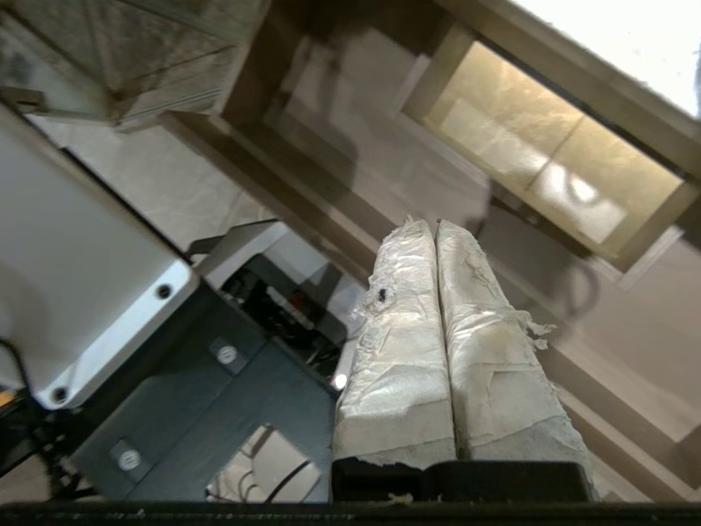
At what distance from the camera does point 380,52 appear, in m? 0.753 m
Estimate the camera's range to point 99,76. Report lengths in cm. 132.2 cm
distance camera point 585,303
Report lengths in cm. 69.1 cm
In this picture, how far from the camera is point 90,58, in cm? 132.3 cm
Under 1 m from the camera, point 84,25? Nope
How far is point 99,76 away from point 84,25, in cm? 13.4 cm
